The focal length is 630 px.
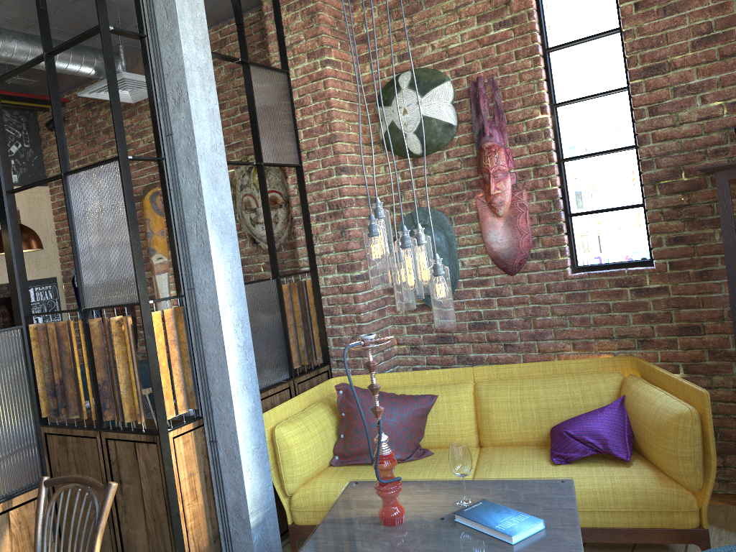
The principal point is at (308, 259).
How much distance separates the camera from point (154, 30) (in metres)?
2.99

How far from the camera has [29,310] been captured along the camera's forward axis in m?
3.41

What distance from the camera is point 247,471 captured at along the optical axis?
9.70 feet

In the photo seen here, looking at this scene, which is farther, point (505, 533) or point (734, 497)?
point (734, 497)

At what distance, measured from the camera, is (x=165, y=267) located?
522cm

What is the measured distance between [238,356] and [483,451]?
1431 millimetres

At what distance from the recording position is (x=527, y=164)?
3.55 m

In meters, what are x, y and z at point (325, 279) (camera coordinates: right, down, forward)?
(0.11, 0.13, 3.96)

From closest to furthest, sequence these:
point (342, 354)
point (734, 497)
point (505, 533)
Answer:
point (505, 533), point (734, 497), point (342, 354)

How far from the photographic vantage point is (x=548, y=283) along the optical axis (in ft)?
11.6

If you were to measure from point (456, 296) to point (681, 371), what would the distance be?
1232 mm

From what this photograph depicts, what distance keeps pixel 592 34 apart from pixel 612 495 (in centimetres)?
235

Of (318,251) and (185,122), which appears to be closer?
(185,122)

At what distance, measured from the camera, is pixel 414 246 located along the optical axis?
2230mm

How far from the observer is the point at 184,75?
2.91m

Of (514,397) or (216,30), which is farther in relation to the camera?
(216,30)

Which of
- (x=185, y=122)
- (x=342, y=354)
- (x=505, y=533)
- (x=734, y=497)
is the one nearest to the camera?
(x=505, y=533)

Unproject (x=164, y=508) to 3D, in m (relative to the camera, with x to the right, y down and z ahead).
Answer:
(-0.65, 1.13, 2.88)

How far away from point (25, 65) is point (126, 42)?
5.93 ft

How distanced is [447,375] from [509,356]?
1.29ft

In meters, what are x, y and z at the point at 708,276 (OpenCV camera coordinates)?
(1.96, 0.08, 3.11)

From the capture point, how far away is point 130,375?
2989 mm

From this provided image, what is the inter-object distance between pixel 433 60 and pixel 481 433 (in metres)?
2.18
